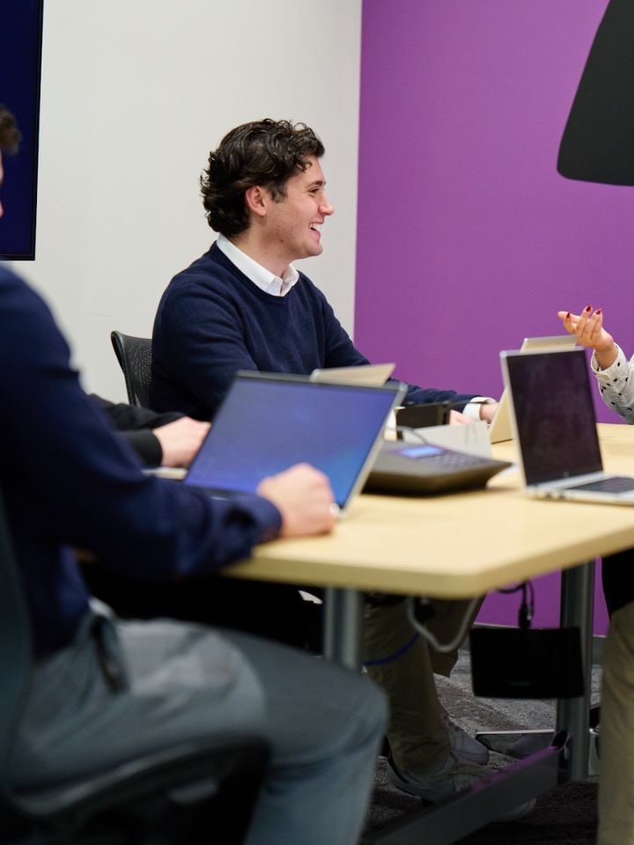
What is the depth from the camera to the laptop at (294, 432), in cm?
188.6
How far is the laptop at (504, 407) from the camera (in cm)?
286.1
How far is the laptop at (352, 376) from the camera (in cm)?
222.3
